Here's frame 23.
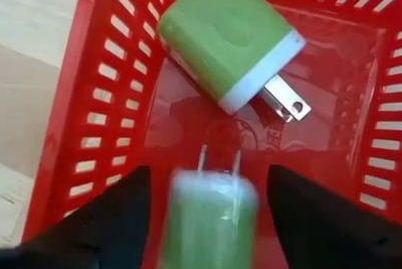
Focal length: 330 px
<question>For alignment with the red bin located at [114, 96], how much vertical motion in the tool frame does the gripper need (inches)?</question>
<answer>Should be 1.1 in up.</answer>
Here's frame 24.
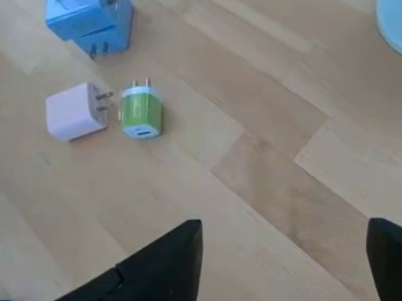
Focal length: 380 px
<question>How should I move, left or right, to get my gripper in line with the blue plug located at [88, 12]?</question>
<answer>Left.</answer>
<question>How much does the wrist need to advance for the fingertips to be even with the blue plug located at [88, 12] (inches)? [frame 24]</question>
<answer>10.0 in more.</answer>
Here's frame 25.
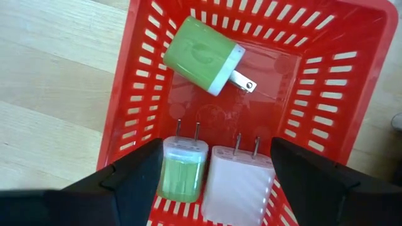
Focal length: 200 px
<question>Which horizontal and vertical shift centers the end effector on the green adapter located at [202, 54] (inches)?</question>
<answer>I'd say 0.4 in to the left and 1.8 in up.</answer>
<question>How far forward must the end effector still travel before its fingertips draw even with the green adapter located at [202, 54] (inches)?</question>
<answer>Looks like 0.7 in.</answer>
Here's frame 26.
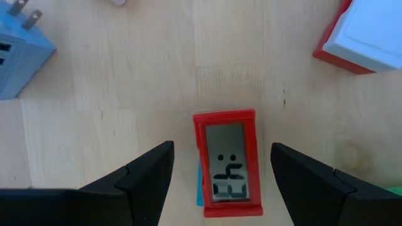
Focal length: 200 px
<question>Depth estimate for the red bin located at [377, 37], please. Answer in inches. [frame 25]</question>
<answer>Depth: 3.3 in.</answer>
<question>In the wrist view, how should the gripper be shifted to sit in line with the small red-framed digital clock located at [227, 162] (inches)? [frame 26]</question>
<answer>Approximately 0.2 in to the right and 0.4 in down.</answer>
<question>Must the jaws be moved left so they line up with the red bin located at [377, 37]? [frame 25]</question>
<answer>No.</answer>
